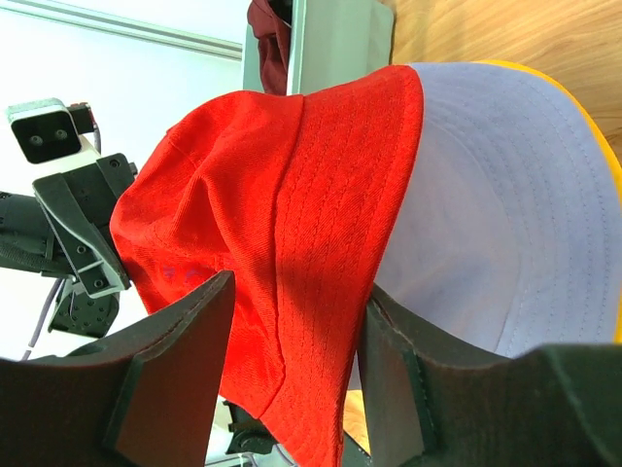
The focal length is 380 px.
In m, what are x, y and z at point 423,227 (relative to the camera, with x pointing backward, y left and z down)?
(-0.171, -0.052, -0.002)

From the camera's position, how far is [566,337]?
0.178 meters

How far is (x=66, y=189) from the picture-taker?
0.919 ft

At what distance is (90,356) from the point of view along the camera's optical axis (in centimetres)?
6.6

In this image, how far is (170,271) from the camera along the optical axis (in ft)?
0.693

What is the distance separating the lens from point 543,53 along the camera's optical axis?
303mm

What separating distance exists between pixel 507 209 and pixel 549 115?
4.9cm

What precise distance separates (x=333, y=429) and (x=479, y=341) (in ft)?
0.294

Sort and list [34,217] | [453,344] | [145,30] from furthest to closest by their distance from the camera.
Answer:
[145,30], [34,217], [453,344]

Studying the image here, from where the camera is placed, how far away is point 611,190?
0.170 metres

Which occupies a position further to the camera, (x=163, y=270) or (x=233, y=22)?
(x=233, y=22)

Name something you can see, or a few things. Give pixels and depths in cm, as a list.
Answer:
- flat lavender hat (486, 195): 18.4 cm

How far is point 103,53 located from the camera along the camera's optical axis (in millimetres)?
812

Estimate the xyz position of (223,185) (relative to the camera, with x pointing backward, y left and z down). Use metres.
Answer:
(-0.156, 0.035, -0.019)

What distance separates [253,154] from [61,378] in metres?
0.122

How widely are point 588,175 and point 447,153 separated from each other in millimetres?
63

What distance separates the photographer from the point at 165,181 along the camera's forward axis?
0.727ft

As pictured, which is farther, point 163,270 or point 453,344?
point 163,270
